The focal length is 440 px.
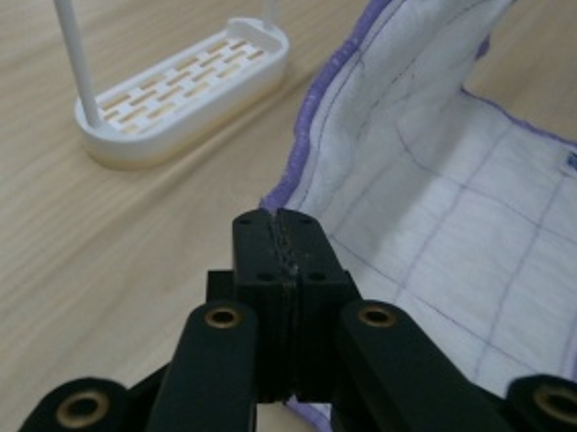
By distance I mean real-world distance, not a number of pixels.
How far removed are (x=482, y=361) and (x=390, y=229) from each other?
0.261 ft

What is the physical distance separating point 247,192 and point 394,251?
0.290 ft

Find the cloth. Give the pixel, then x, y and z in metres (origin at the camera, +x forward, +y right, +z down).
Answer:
(457, 204), at (0.275, 0.099, -0.007)

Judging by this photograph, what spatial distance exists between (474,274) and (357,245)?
0.06m

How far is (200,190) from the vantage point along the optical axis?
257mm

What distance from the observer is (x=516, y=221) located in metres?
0.27

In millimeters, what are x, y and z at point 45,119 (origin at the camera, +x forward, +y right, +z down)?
(277, -162, -65)

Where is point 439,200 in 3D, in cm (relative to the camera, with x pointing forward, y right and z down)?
(27.5, 8.9, -0.9)

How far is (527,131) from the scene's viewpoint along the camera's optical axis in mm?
328

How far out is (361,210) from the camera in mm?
263

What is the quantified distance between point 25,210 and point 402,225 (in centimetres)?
21.3

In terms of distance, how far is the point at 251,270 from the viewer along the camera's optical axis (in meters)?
0.08

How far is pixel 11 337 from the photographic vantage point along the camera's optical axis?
0.19 meters

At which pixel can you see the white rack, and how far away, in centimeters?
[186, 86], 29.7 centimeters

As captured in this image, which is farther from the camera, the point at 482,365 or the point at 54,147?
the point at 54,147

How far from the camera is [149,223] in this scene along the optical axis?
0.24 metres

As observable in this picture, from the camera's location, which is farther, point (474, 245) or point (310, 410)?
point (474, 245)

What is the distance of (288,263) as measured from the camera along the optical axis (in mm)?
86

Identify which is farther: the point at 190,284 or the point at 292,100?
the point at 292,100
